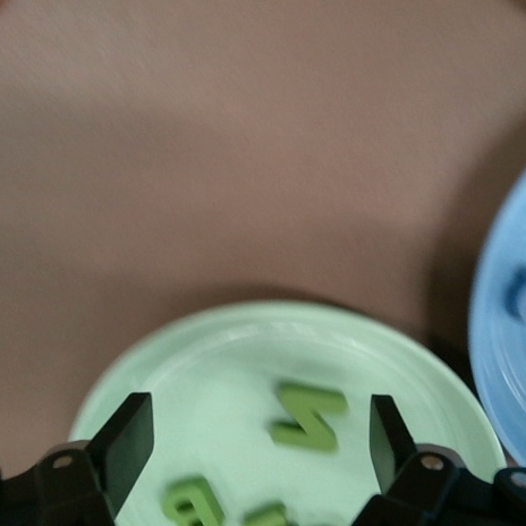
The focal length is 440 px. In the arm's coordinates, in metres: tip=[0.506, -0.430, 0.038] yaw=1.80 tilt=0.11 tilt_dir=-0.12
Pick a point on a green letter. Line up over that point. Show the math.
Green letter: at (308, 415)
Where the gripper would land: (269, 374)
Offset right in the image ≈ 0.017 m
Offset up in the image ≈ -0.017 m
Image right, in the arm's axes = (cos(yaw), sin(yaw)) = (cos(1.80), sin(1.80)) = (-0.227, 0.974)
Image up, in the arm's axes = (-sin(yaw), cos(yaw)) = (-0.974, -0.227)
Move = offset right × image right + offset up × image up = 0.017 × (-0.227, 0.974) + (-0.017) × (-0.974, -0.227) = (0.013, 0.020) m
New position = tip + move = (0.506, -0.430) + (0.013, 0.020) = (0.519, -0.410) m
Length of the move = √(0.013² + 0.020²) = 0.024 m
Lined up before the move (within 0.02 m)? 0.024 ≥ 0.02, so no
